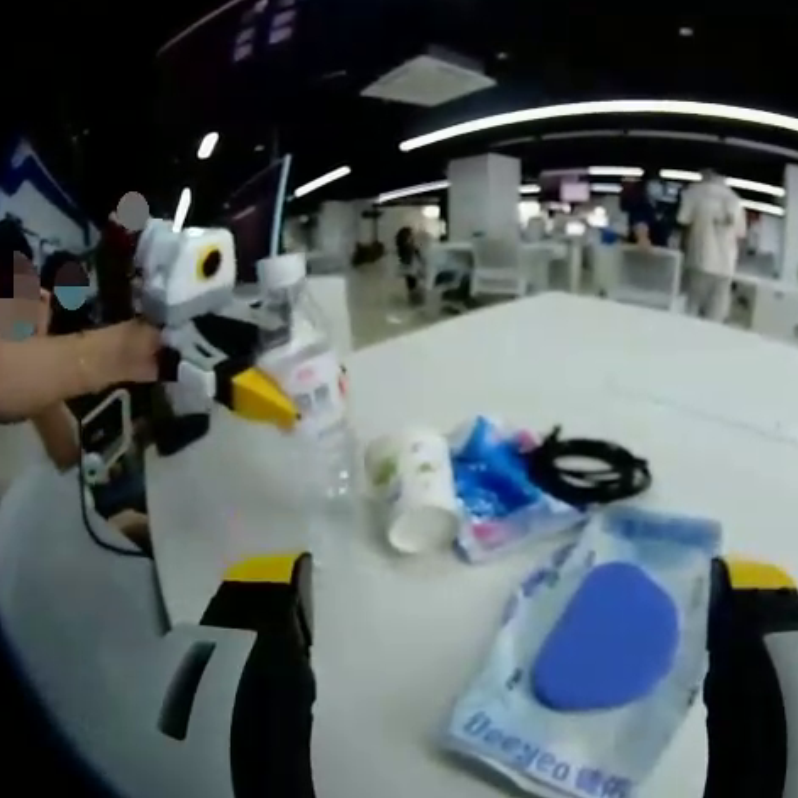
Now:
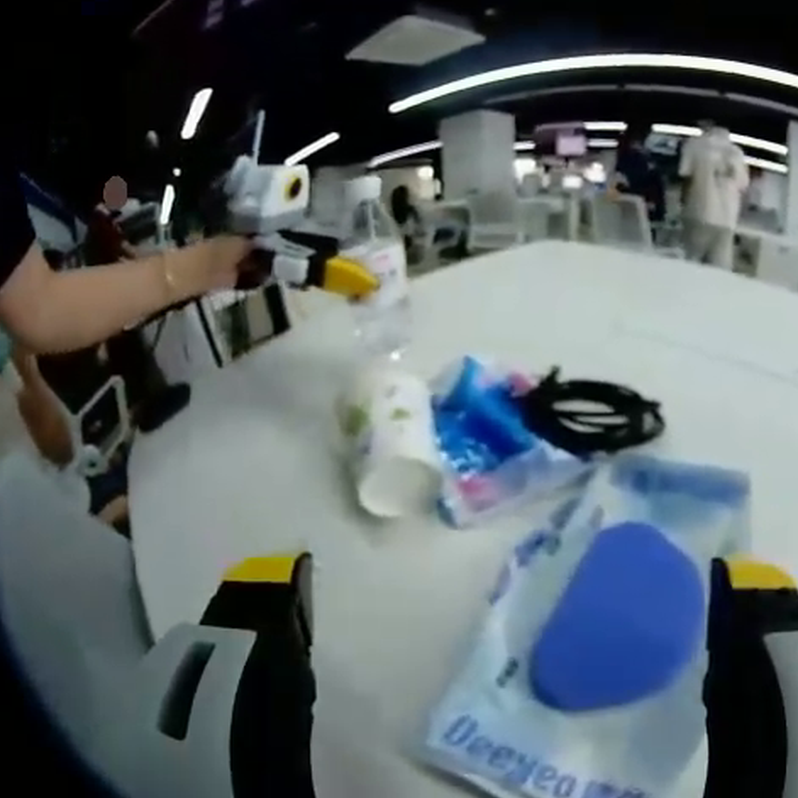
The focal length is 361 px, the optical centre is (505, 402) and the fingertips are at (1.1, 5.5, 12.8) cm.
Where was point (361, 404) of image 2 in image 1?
[390, 457]
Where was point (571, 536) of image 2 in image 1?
[568, 572]
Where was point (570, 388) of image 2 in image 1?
[569, 446]
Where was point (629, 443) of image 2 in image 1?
[620, 495]
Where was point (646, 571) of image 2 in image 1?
[630, 602]
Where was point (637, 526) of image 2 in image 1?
[624, 565]
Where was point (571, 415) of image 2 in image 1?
[571, 472]
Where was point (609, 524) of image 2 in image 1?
[600, 563]
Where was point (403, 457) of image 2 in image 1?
[429, 506]
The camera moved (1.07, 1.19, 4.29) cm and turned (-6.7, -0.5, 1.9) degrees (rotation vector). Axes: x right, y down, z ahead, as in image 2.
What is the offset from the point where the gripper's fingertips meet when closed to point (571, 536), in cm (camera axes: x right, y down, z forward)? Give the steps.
Same point in image 1: (568, 572)
Lens distortion: too large to triangulate
Depth by eye: about 19.3 cm
Right of the camera: about 3.8 cm
Down from the camera: about 7.6 cm
From the fingertips = (right, down, depth) - fingertips = (3.8, 7.6, 19.3) - (1.1, 5.5, 12.8) = (2.7, 2.1, 6.5) cm
Between the fingers? no
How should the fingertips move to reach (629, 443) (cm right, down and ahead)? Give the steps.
Same point in image 1: (620, 495)
Lens distortion: small
Corrected for the turn = (620, 495) rotated by (6.7, 0.5, -1.9) degrees = (623, 448)
Shift in x = 623 - 629 = -6 px, too small to triangulate
Depth by eye: about 23.7 cm
Right of the camera: about 8.5 cm
Down from the camera: about 2.8 cm
From the fingertips = (right, down, depth) - fingertips = (8.5, 2.8, 23.7) - (1.1, 5.5, 12.8) = (7.4, -2.7, 10.9) cm
Between the fingers? no
